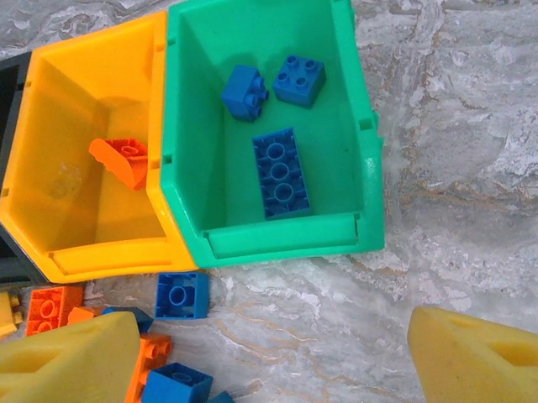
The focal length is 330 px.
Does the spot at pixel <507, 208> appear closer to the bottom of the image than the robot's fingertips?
no
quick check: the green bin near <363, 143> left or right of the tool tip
right
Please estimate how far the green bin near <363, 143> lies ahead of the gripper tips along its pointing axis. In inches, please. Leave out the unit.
3.6
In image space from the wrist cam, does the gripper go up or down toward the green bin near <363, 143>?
up
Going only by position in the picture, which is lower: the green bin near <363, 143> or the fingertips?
the fingertips
